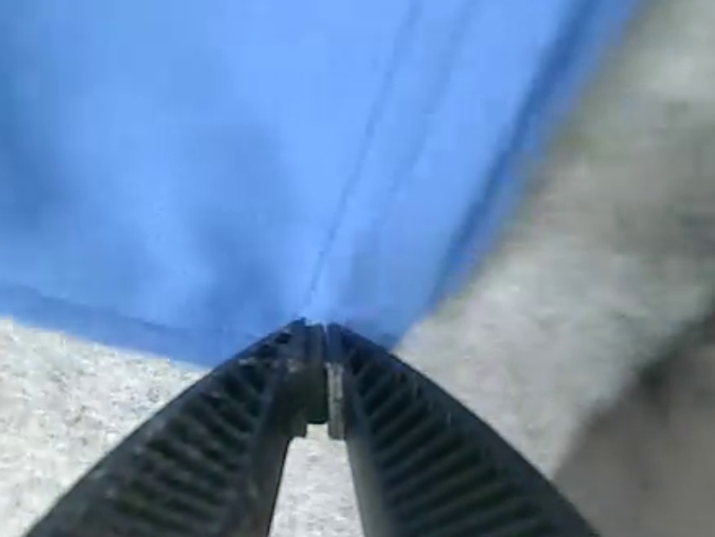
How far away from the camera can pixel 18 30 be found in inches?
5.02

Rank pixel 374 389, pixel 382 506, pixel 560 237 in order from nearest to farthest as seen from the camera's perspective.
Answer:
1. pixel 382 506
2. pixel 374 389
3. pixel 560 237

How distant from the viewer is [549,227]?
14.1 centimetres

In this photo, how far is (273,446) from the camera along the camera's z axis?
11.1cm

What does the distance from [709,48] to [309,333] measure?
8.2 centimetres

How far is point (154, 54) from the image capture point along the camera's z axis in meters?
0.13

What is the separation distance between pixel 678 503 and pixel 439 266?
0.201 feet

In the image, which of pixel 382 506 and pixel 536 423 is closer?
pixel 382 506

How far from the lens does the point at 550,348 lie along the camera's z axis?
6.30 inches

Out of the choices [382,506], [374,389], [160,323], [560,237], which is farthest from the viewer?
[160,323]

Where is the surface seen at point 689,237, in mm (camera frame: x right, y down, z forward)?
(63, -6, 139)

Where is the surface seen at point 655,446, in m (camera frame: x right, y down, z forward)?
(0.056, 0.034, 0.141)

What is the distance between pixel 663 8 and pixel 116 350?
0.443ft

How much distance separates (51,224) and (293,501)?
101 mm

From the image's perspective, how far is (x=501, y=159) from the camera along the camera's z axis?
130 millimetres

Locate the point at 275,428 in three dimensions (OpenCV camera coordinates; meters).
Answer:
(-0.012, 0.024, 0.112)

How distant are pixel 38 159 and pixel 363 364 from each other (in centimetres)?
7.4

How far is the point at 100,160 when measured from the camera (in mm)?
141

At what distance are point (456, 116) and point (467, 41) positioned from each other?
1.3 cm

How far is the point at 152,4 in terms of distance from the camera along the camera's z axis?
0.396 ft

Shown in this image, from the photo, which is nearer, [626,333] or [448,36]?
[448,36]

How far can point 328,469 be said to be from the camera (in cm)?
19.5

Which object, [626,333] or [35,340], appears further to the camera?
[35,340]
